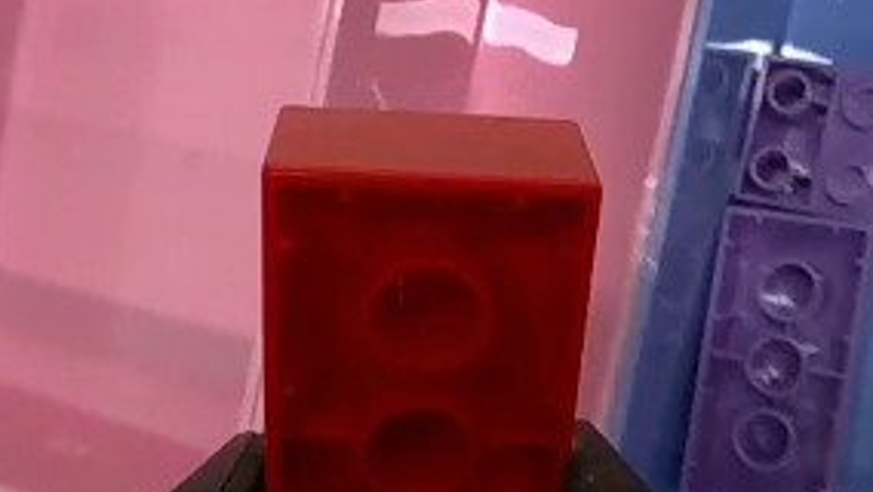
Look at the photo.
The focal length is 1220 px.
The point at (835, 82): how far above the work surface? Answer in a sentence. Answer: Its height is 2.4 centimeters.
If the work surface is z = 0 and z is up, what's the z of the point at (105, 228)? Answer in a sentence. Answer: Its height is 0.0 centimeters.
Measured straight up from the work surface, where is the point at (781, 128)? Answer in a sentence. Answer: It's 2.2 centimeters up.
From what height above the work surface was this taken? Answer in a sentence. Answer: It's 28.6 centimeters up.
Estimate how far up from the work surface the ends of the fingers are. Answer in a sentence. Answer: The drop is 15.1 centimeters.
